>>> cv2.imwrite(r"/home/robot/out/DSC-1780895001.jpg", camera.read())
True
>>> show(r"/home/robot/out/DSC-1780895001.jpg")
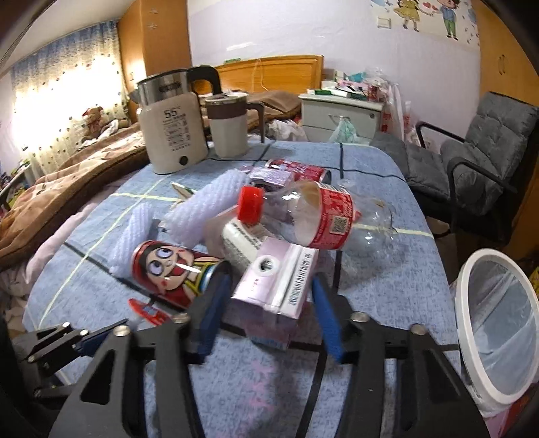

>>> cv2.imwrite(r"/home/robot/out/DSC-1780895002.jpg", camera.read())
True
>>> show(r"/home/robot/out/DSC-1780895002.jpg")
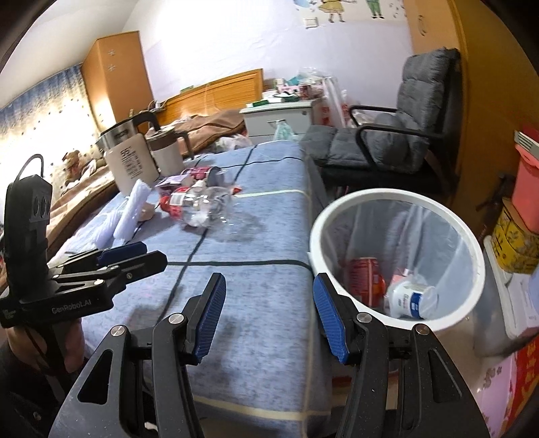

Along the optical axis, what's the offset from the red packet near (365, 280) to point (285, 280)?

Roughly -8.8 centimetres

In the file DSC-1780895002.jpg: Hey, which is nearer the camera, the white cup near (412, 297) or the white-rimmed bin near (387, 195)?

The white cup

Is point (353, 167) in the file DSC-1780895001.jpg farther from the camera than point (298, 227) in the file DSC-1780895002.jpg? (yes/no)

Yes

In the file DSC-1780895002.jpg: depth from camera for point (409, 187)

Roughly 53.1 centimetres

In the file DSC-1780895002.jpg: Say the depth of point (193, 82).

Roughly 149.7 centimetres

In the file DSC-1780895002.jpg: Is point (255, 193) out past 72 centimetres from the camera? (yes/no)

No

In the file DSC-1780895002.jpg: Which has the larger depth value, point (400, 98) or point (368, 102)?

Point (368, 102)

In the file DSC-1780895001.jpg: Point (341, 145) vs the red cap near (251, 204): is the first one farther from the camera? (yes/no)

Yes

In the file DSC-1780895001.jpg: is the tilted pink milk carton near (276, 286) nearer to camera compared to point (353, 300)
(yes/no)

Yes

